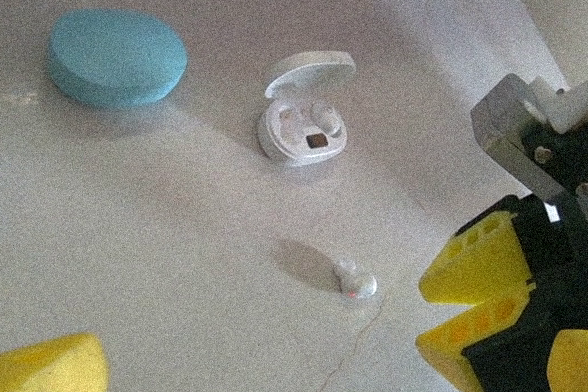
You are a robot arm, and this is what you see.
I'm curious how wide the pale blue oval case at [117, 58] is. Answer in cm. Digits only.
5.9
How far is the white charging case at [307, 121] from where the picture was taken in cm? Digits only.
26.3
